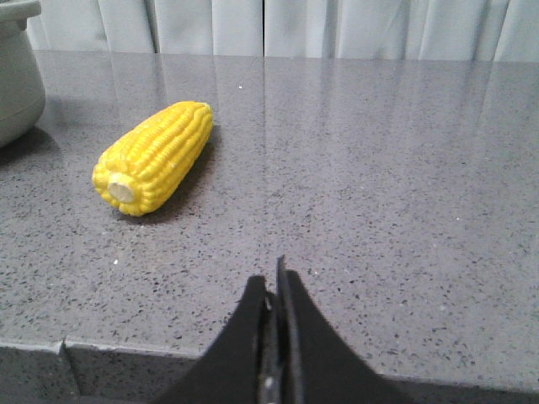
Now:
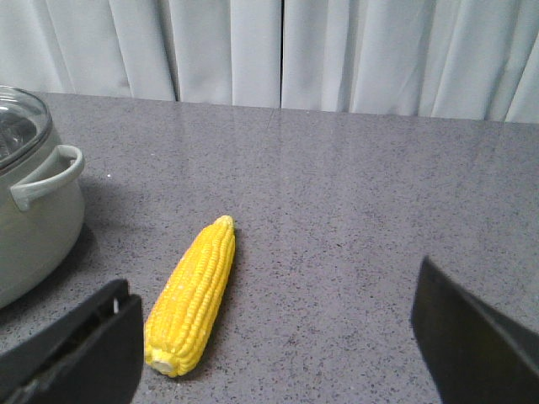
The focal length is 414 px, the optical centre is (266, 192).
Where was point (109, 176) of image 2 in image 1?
[77, 95]
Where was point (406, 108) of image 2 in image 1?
[392, 50]
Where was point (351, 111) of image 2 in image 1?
[337, 56]
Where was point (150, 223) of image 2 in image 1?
[119, 122]
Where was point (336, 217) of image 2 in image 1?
[324, 116]
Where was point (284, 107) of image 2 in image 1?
[267, 55]
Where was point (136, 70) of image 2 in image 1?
[114, 20]
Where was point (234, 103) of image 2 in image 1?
[215, 53]
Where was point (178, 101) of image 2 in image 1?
[157, 53]
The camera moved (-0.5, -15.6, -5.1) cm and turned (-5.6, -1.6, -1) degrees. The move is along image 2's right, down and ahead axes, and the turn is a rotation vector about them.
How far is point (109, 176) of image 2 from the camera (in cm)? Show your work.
In image 1: (77, 95)
Lens distortion: small
Corrected for the turn = (77, 95) rotated by (5.6, 1.6, 1) degrees = (88, 49)
Disparity in y = 49 - 176 = -127 px
Pixels from centre = 49 - 192 = -143 px
Depth = (focal length * move down - pixels from centre * move ahead) / disparity = (414 * (-15.6) - (-143) * (-5.1)) / (-127) = (-6458.4 - 729.3) / (-127) = -7187.7 / (-127) = 56.6 cm
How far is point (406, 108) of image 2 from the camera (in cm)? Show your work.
In image 1: (392, 50)
Lens distortion: small
Corrected for the turn = (392, 50) rotated by (5.6, 1.6, 1) degrees = (413, 4)
Disparity in y = 4 - 108 = -104 px
Pixels from centre = 4 - 192 = -188 px
Depth = (focal length * move down - pixels from centre * move ahead) / disparity = (414 * (-15.6) - (-188) * (-5.1)) / (-104) = (-6458.4 - 958.8) / (-104) = -7417.2 / (-104) = 71.3 cm
